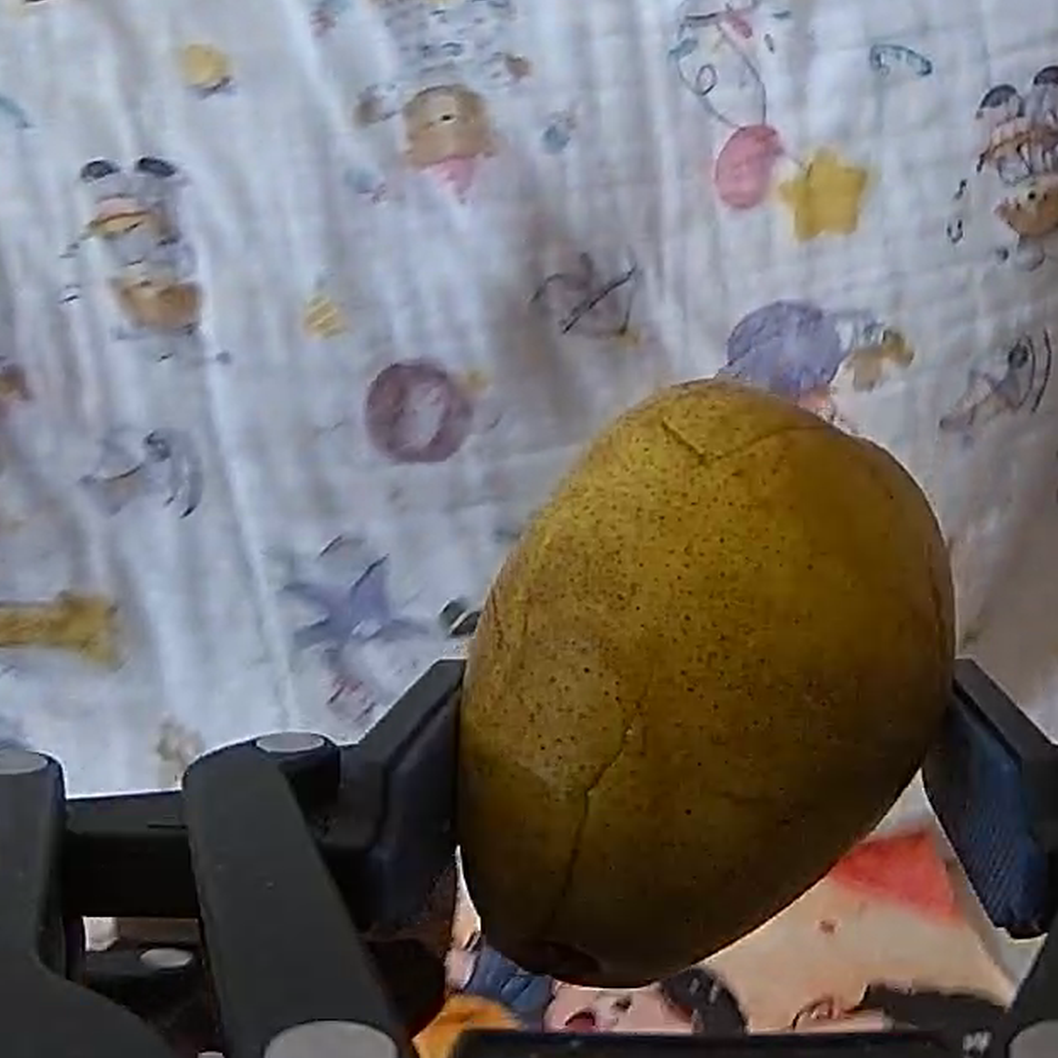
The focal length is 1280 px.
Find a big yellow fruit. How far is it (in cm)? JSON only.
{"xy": [714, 649], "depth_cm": 11.1}
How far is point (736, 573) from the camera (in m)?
0.11
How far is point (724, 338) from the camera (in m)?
0.42
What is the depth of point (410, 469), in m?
0.41
